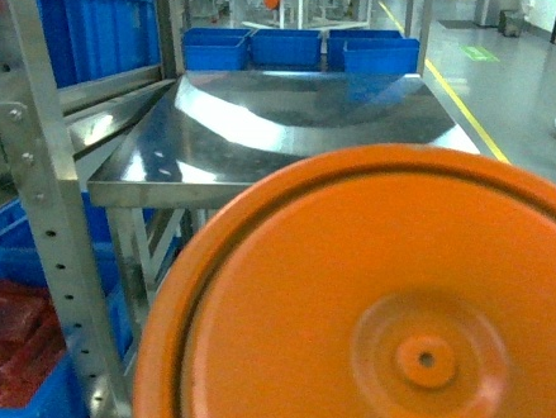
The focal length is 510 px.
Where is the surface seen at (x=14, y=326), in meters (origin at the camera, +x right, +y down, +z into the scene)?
(-0.512, 0.229, 0.988)

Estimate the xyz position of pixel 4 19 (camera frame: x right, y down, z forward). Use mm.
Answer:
(-261, -180, 500)

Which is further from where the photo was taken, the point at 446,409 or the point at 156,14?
the point at 156,14

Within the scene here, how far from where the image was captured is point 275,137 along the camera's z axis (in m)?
0.824

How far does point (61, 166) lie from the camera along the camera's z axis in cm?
59.2

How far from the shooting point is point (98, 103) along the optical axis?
83.9 cm

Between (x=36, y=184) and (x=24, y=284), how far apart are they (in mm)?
627

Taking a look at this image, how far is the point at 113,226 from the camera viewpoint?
0.686m

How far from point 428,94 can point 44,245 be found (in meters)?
0.774

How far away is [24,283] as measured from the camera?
1114 mm

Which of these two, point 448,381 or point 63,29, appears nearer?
point 448,381

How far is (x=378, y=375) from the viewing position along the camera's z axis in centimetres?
12.7

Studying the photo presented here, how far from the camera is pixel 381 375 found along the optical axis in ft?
0.416

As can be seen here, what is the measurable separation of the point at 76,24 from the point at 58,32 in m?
0.032

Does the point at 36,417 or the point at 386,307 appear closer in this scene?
the point at 386,307

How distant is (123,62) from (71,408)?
0.656 meters

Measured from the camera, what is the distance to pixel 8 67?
1.734ft

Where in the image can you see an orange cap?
[423,357]
